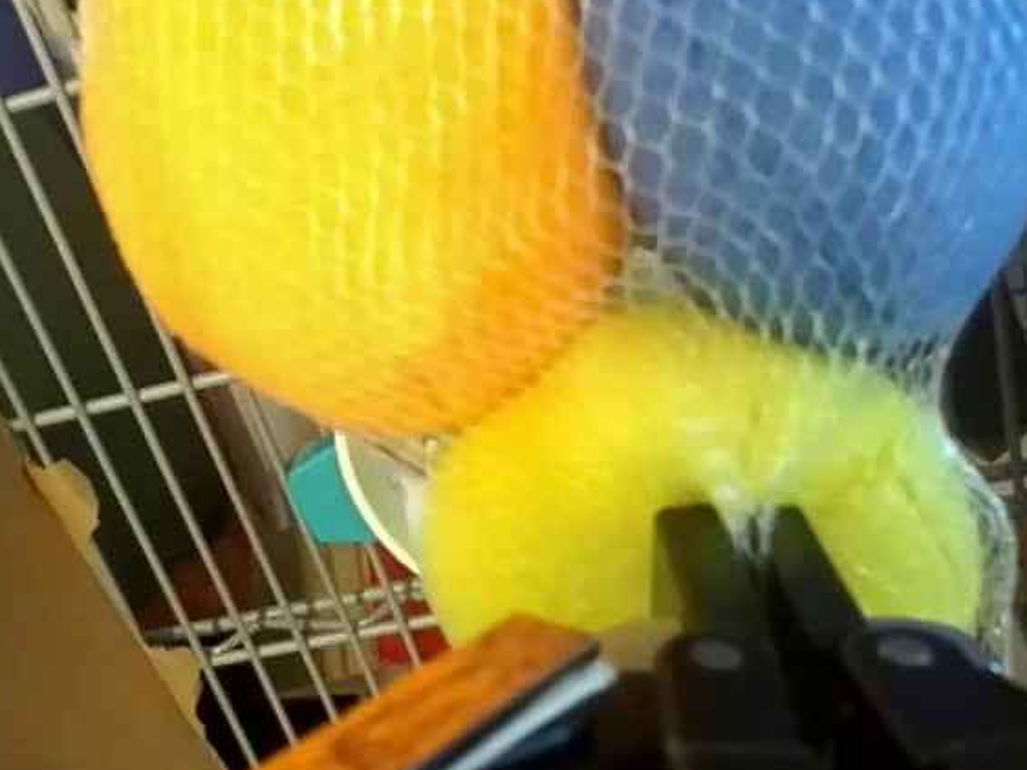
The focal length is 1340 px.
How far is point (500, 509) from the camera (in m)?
0.17
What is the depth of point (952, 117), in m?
0.15
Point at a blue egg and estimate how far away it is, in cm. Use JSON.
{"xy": [824, 70], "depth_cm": 14.9}
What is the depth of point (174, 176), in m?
0.16
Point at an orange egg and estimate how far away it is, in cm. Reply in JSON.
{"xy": [343, 143], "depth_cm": 15.4}
